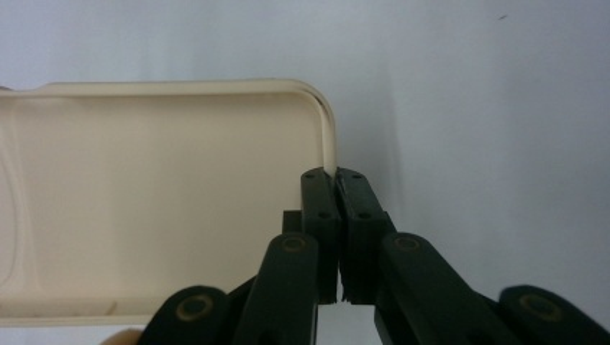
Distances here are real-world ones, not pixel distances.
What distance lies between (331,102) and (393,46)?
0.037 m

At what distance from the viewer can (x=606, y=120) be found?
11.2 centimetres

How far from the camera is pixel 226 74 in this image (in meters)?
0.173

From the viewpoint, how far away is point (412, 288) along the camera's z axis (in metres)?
0.055

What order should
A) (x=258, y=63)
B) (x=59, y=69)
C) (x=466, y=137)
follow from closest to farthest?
(x=466, y=137), (x=258, y=63), (x=59, y=69)

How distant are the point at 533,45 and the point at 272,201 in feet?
0.388

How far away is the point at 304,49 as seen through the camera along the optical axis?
15.6cm

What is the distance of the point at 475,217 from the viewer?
12.6 centimetres

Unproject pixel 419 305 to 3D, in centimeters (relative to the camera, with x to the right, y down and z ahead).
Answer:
(1.9, 2.2, 5.1)

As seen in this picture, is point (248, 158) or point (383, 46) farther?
point (383, 46)

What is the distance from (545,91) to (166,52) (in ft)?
0.640

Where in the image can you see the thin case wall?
(327,135)

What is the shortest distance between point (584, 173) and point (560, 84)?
0.035m

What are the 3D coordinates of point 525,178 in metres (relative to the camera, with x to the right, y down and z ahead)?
(0.086, 0.002, 0.120)

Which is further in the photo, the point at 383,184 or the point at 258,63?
the point at 258,63

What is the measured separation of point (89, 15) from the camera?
8.46 inches

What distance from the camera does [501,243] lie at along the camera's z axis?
4.82 inches

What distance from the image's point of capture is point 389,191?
0.139m
